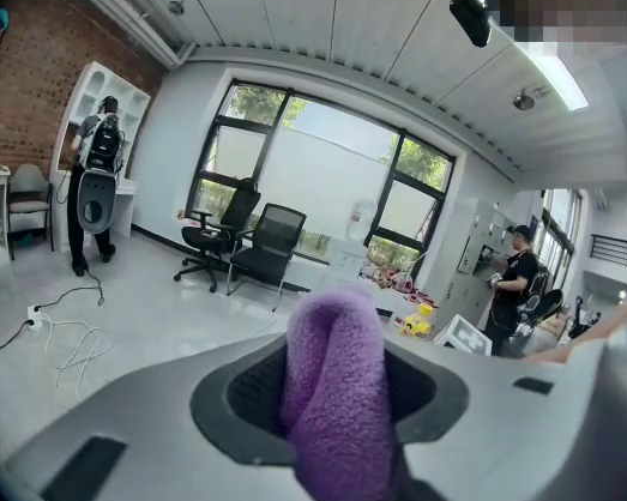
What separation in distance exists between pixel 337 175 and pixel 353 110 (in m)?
0.972

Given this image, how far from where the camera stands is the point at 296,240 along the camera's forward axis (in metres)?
1.858

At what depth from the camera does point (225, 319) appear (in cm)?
137.2

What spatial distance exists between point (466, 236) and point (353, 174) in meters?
1.629

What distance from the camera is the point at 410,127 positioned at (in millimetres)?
1960

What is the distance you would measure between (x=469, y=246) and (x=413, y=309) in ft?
3.276

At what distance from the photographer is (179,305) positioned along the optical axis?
1.290 metres

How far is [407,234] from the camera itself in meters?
2.421

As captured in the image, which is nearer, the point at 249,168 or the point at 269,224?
the point at 269,224

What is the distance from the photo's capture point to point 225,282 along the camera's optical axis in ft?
6.204

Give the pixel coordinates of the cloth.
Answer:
(336, 403)

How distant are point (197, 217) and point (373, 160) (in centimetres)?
265.1

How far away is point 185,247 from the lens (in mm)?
2152

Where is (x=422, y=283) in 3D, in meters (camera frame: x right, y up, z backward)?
(1.508, -0.473, -2.247)

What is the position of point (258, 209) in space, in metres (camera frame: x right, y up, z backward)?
(-0.754, 0.558, -2.383)

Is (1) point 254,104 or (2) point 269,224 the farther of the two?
(1) point 254,104

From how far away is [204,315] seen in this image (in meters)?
1.307
